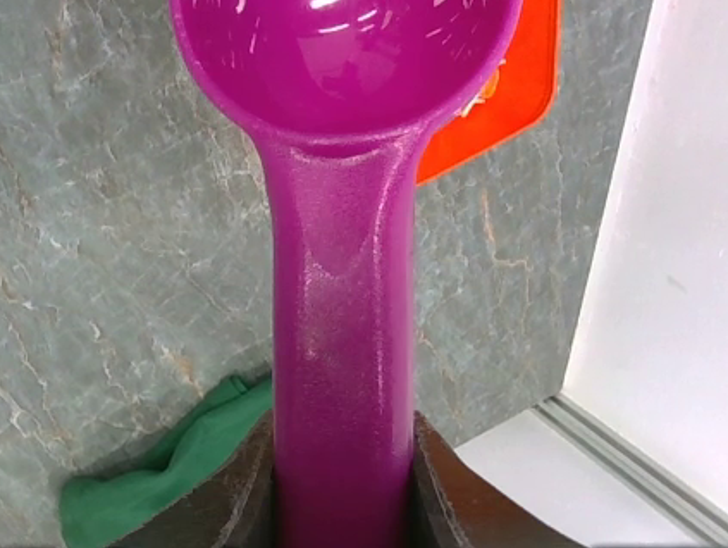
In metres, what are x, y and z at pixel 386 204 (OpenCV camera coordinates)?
(0.003, -0.011, 0.104)

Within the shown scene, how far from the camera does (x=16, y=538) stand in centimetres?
42.4

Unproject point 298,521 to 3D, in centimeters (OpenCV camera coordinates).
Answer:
(-1.1, 4.0, 10.5)

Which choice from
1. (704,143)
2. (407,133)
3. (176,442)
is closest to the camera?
(407,133)

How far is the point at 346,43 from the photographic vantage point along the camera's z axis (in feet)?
0.371

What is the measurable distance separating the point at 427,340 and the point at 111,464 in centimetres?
27.7

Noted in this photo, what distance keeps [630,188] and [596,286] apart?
112 mm

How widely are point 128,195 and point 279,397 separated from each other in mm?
296

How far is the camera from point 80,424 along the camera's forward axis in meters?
0.416

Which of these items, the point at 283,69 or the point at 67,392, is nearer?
the point at 283,69

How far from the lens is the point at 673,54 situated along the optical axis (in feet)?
1.884

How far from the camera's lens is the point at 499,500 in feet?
0.299

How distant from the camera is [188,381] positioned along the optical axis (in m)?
0.452

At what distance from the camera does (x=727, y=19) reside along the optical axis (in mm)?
532

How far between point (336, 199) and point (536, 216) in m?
0.517

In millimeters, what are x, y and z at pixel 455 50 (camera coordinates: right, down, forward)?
(14, -35, 109)

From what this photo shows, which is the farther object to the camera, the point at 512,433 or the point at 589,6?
the point at 512,433

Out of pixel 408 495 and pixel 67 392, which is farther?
pixel 67 392

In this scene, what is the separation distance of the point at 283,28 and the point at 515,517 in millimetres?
85

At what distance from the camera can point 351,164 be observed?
10.4cm

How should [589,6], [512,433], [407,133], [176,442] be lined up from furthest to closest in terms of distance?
1. [512,433]
2. [589,6]
3. [176,442]
4. [407,133]

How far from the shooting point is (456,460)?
0.108 metres
